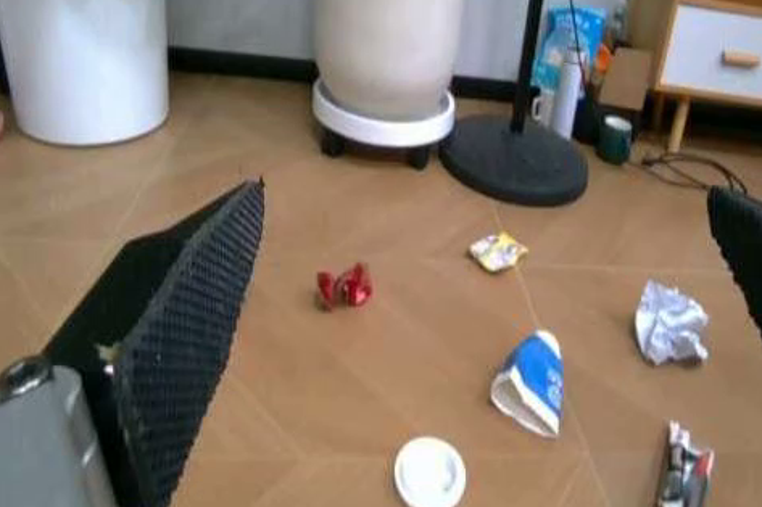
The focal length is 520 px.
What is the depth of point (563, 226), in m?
1.241
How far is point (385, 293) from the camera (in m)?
0.967
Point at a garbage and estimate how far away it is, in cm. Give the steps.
Location: (530, 383)
Endpoints: (490, 383), (563, 383)
Size in pixels = 563 - 490 = 73 px
Actual size ≈ 11.4 cm
Distance from the camera = focal length * actual size / size in pixels = 520 * 11.4 / 73 = 81.2 cm
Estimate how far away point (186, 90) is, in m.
1.576
